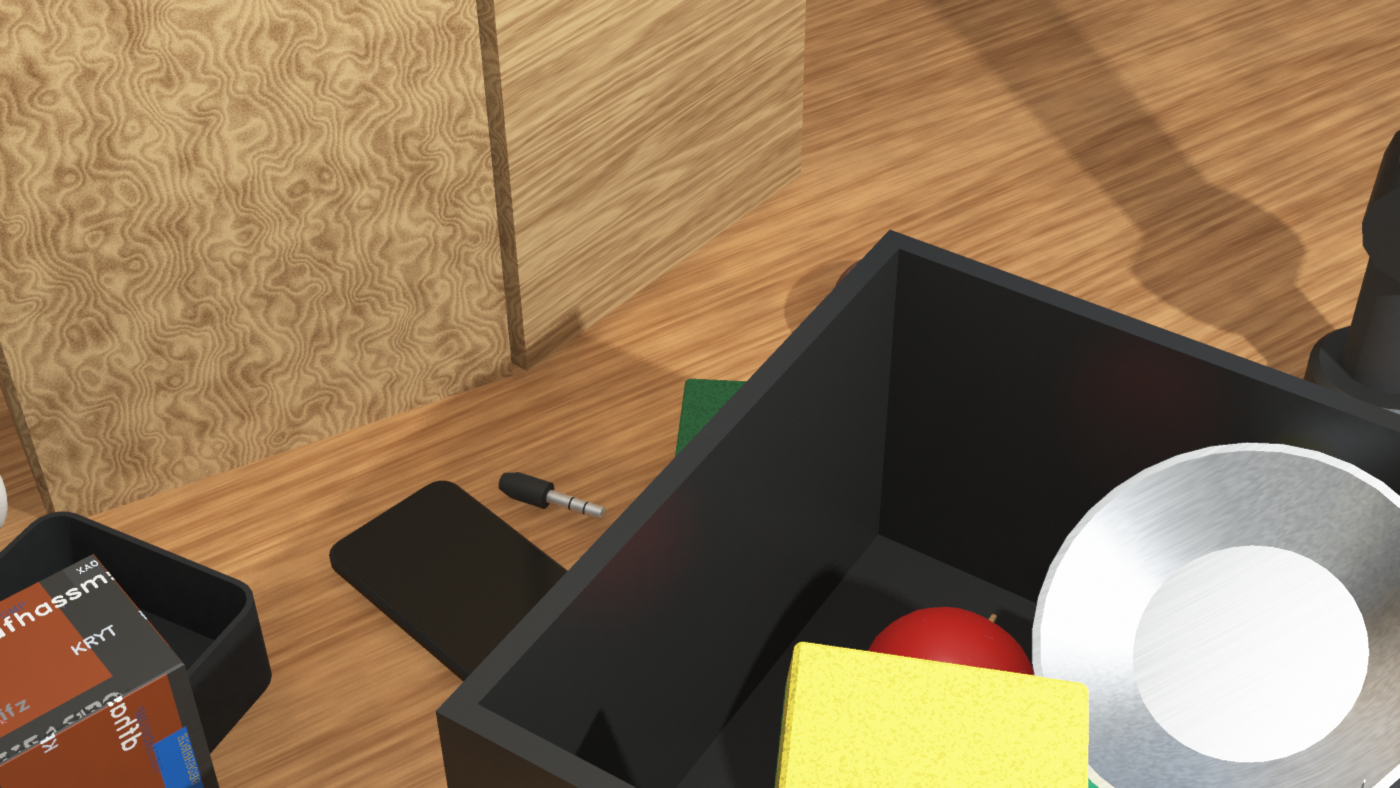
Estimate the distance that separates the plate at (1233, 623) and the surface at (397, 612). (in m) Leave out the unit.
0.373

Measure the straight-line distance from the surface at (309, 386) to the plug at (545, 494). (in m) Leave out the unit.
0.128

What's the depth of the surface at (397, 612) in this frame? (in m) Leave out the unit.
0.871

